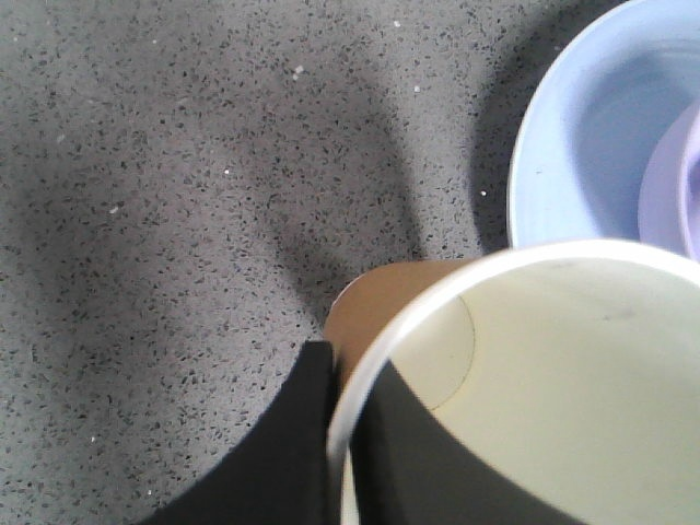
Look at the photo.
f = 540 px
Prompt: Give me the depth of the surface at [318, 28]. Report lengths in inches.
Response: 10.0 inches

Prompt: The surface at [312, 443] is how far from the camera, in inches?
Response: 3.0 inches

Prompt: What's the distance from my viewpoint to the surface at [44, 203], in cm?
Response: 22.8 centimetres

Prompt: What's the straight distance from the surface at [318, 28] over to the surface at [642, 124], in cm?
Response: 16.3 centimetres

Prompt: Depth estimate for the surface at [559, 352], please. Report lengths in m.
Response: 0.154 metres

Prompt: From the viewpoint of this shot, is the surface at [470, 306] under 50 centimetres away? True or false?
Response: true

